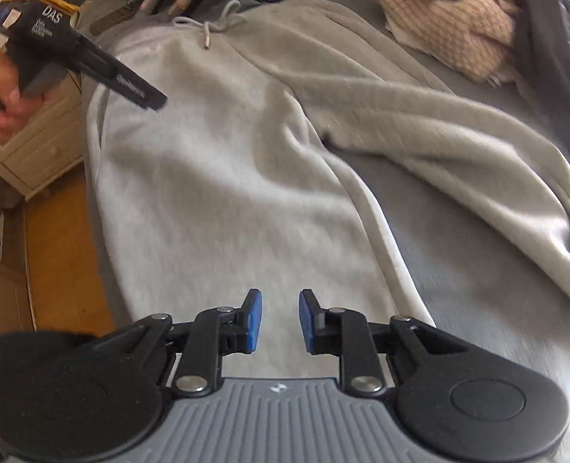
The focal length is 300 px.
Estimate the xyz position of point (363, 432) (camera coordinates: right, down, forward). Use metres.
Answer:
(0.015, 0.036, 0.044)

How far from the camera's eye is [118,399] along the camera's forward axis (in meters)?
0.047

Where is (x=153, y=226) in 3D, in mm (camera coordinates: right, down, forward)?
(-87, -4, 184)

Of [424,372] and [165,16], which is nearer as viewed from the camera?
[424,372]

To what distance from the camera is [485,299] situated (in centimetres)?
16.1

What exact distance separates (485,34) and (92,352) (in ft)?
1.446

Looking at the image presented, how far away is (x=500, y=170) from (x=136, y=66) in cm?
36.5

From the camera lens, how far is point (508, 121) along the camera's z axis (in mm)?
172

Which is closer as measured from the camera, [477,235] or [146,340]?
[146,340]

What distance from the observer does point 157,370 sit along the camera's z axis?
0.066 meters

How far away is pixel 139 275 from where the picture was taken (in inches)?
6.66

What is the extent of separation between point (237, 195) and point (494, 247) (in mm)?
183

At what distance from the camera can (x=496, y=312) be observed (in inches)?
6.14

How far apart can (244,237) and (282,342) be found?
6.5 cm

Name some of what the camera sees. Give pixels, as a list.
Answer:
- pants (214, 203)

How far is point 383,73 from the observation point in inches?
9.93

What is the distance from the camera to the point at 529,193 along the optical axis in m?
0.162

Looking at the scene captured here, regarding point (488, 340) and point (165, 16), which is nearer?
point (488, 340)
